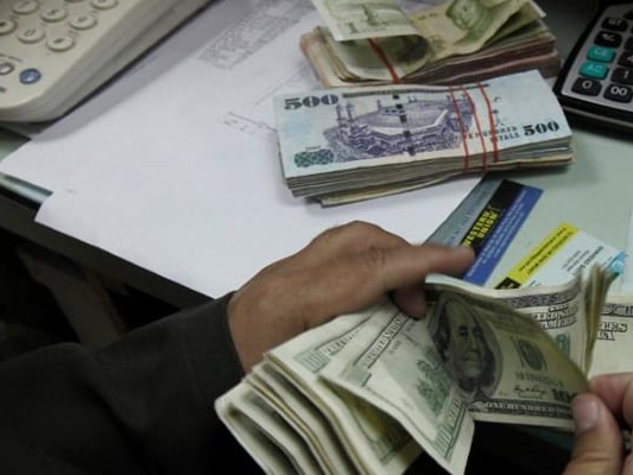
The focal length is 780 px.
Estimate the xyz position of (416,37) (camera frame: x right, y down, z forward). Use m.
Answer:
(0.09, -0.18, 0.68)

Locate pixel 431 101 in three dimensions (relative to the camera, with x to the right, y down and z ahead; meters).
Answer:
(0.09, -0.11, 0.63)

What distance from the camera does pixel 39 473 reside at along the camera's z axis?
49 cm

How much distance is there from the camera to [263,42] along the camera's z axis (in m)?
0.78

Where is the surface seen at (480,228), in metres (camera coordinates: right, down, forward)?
(0.12, -0.01, 0.56)

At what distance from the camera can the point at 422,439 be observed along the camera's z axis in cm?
42

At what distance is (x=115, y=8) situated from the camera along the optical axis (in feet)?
2.42

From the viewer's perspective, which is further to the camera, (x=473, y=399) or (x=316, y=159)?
(x=316, y=159)

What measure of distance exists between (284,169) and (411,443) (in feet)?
0.79

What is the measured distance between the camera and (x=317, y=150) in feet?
1.99

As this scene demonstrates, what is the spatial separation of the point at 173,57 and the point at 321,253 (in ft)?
1.16

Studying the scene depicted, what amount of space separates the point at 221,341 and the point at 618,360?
0.24 meters

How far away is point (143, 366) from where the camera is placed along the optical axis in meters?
0.51

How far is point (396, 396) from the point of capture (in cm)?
44

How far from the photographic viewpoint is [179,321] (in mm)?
515

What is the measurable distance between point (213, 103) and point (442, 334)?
34cm

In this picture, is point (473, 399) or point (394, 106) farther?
point (394, 106)

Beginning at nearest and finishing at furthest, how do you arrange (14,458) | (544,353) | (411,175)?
1. (544,353)
2. (14,458)
3. (411,175)

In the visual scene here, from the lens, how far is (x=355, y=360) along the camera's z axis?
17.5 inches

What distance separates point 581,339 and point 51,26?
57cm

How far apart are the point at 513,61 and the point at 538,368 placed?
0.32 metres

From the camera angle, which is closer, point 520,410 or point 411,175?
point 520,410

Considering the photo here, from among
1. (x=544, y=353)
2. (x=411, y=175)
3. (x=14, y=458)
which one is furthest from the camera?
(x=411, y=175)
